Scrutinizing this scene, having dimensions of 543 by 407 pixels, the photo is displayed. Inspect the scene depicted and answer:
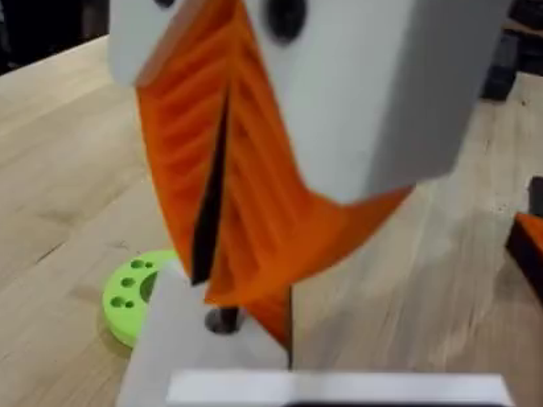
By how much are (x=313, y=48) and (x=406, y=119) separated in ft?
0.070

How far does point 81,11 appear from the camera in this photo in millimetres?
2097

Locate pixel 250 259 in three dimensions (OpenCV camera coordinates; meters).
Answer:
(-0.006, 0.015, 0.127)

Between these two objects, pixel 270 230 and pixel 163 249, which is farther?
pixel 163 249

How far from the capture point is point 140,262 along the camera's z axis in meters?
0.384

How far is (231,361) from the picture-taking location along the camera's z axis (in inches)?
6.05

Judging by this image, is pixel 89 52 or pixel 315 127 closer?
pixel 315 127

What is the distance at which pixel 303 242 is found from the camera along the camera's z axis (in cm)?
11.0

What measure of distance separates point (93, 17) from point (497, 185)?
2045 mm

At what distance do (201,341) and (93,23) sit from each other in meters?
2.275

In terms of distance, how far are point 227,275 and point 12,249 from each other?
35.1cm

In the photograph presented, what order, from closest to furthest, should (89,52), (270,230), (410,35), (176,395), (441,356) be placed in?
1. (410,35)
2. (176,395)
3. (270,230)
4. (441,356)
5. (89,52)

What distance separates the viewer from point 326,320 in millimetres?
373

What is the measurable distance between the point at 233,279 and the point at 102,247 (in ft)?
1.060

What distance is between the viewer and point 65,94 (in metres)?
0.666

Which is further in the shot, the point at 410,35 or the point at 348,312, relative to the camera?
the point at 348,312

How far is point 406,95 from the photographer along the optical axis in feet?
0.269

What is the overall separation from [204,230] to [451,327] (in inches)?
11.74

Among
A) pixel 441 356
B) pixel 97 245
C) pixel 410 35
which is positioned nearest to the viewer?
pixel 410 35

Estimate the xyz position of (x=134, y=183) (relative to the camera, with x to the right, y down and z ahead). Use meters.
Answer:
(-0.143, -0.021, 0.508)

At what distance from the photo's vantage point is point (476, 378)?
101 millimetres

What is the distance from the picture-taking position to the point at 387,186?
0.091 meters

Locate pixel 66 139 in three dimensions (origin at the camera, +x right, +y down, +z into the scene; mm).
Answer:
(-238, -75, 568)
